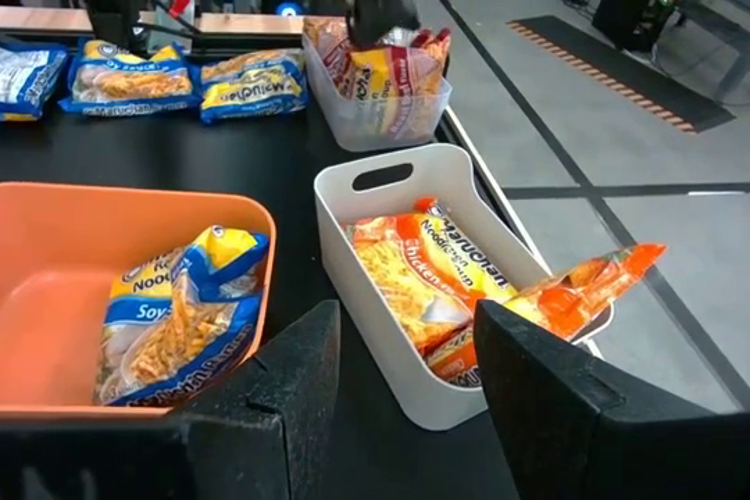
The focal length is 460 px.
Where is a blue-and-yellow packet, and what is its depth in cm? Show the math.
Location: (253, 84)
Edges: (204, 90), (304, 78)
Size in the image = sqrt((304 - 204)^2 + (90 - 78)^2) = 101 px
Real size: about 11.4 cm
Depth = focal length * real size / size in the image = 460 * 11.4 / 101 = 51.9 cm
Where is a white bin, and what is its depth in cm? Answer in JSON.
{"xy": [352, 115], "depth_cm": 45.0}
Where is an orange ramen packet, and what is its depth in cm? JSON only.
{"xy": [431, 271], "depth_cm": 34.0}
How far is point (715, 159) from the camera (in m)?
2.14
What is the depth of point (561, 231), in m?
1.68
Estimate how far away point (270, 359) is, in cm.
7.4
